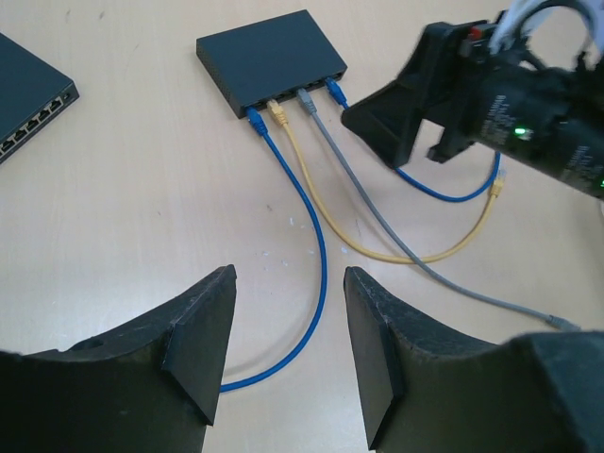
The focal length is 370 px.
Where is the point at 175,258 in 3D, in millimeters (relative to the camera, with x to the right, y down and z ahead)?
(-124, 25, 354)

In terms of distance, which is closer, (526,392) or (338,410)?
(526,392)

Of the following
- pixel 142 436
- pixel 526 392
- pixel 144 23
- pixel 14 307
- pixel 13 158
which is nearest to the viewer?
pixel 526 392

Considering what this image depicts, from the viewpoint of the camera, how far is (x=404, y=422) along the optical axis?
0.067 metres

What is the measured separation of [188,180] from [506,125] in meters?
0.291

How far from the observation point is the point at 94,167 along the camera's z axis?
360mm

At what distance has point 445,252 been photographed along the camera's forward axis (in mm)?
444

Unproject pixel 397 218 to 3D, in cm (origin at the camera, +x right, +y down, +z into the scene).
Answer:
(11.1, -1.6, 44.2)

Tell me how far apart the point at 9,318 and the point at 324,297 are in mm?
274

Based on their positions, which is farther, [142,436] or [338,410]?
[338,410]

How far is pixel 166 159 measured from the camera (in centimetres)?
38.3

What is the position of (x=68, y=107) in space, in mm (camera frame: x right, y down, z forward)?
(-240, -127, 371)

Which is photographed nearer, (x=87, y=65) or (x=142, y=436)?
(x=142, y=436)

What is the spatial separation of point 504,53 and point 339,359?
0.959 feet

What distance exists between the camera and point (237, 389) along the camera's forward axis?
0.332 meters

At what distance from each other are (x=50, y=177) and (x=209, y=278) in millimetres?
311

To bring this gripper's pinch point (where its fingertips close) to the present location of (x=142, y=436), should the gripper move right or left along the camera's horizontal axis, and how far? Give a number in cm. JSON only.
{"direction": "left", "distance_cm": 2.5}

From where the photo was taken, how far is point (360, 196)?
436mm

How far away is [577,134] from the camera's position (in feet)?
0.705

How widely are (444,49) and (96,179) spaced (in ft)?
1.059

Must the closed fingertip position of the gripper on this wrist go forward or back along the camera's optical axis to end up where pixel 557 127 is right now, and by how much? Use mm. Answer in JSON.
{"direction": "forward", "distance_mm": 71}

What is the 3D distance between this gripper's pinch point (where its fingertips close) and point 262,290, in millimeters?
226

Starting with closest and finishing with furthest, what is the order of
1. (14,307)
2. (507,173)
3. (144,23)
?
1. (14,307)
2. (144,23)
3. (507,173)

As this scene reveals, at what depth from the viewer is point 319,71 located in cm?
45.1

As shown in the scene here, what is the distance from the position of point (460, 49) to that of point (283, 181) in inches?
9.00

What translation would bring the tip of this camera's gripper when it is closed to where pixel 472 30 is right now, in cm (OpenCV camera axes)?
(10.8, -13.9, 7.3)

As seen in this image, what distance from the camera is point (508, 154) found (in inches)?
9.94
